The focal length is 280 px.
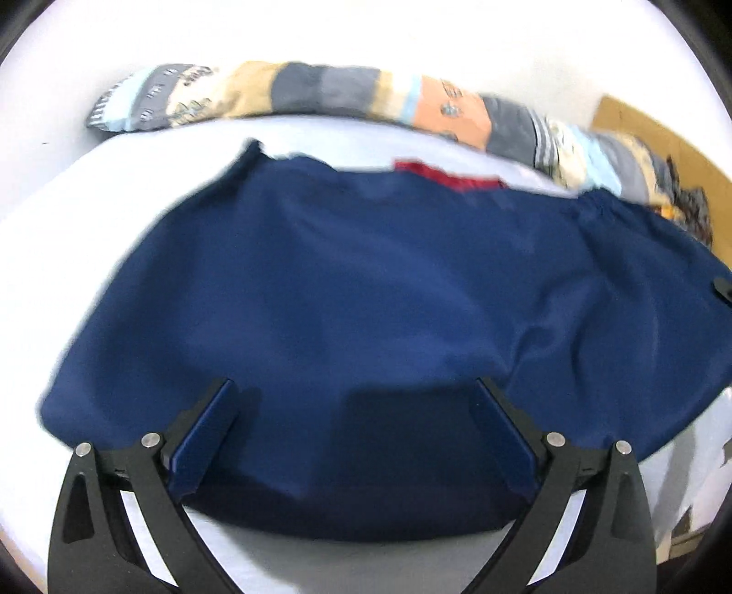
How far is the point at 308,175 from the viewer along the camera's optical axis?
234 millimetres

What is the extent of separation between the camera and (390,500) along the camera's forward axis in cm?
10.1

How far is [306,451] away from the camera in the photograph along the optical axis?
0.11m

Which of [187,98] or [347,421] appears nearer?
[347,421]

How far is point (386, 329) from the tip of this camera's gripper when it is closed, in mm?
35

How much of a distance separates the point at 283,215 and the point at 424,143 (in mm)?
392

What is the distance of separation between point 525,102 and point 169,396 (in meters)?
1.32

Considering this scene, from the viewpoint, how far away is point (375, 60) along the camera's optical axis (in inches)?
28.61

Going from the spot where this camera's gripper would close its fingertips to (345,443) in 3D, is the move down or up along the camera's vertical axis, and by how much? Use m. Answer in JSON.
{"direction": "down", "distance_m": 0.031}

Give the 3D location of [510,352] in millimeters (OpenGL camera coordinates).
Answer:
(96, -32, -152)

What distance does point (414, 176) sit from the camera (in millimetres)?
276

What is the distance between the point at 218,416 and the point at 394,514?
0.09 m

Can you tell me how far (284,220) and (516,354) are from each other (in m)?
0.18

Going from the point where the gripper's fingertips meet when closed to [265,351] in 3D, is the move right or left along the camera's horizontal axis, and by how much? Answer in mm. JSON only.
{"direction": "left", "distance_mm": 45}

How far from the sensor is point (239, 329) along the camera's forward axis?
14.3cm

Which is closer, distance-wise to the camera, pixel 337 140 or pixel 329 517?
pixel 329 517

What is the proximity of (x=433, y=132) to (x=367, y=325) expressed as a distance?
51.4cm

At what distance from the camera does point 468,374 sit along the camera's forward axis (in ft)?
0.47

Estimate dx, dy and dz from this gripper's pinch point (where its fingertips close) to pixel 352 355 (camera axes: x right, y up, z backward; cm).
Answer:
(0.0, 0.7, -1.3)

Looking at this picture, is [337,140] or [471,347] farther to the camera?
[337,140]

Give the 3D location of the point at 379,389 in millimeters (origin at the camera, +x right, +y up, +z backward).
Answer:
(13, -44, -136)

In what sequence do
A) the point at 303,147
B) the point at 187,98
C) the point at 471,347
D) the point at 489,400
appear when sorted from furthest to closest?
the point at 187,98 → the point at 303,147 → the point at 471,347 → the point at 489,400

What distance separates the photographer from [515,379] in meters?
0.14

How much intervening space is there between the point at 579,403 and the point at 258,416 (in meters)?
0.19

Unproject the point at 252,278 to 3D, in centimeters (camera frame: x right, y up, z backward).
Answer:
(-6.1, 1.3, -16.3)

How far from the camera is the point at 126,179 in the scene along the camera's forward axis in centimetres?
29.1

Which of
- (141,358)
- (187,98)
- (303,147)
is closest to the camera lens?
(141,358)
